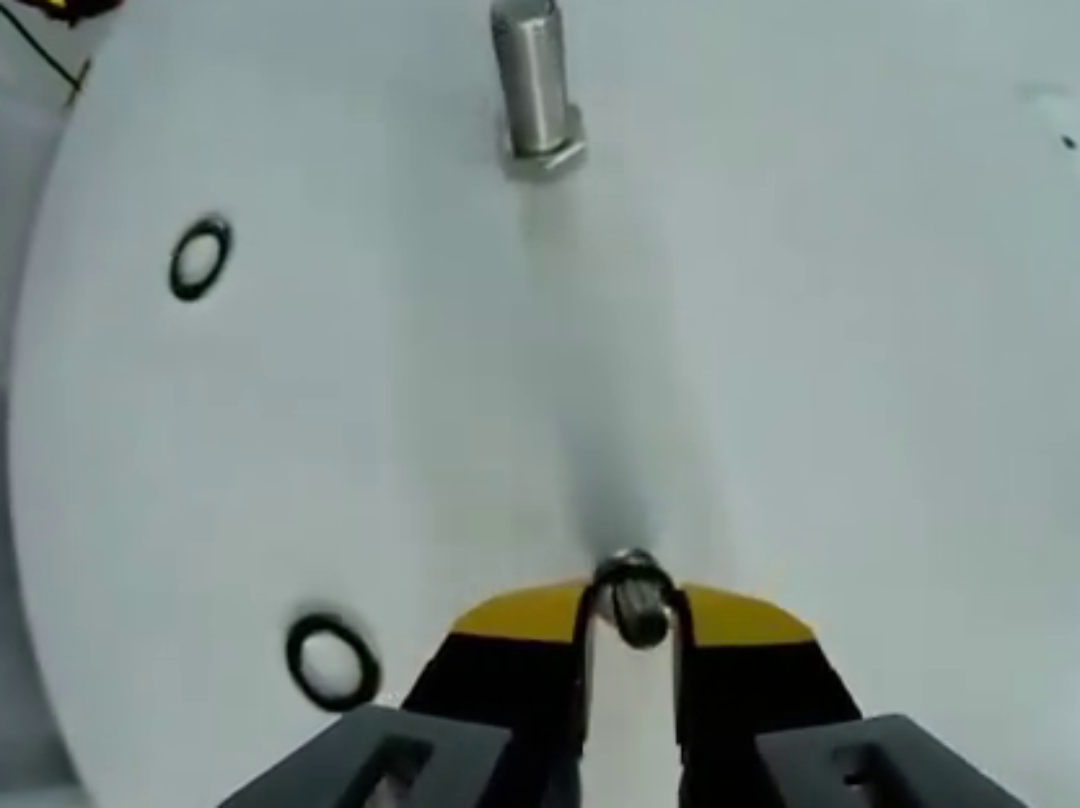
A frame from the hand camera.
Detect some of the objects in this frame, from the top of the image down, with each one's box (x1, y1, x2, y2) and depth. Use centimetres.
1. silver metal bolt: [598, 549, 671, 650], 11.6 cm
2. black rubber ring: [285, 611, 381, 712], 13.9 cm

